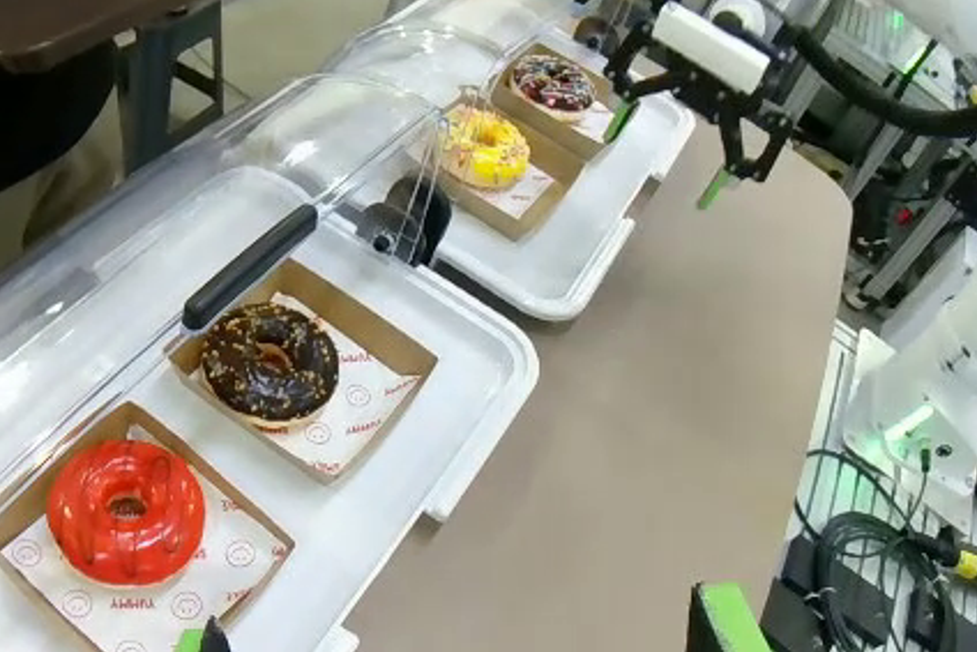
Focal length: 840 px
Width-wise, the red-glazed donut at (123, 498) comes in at nine centimetres.
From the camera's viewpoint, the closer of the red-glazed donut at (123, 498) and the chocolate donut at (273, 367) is the red-glazed donut.
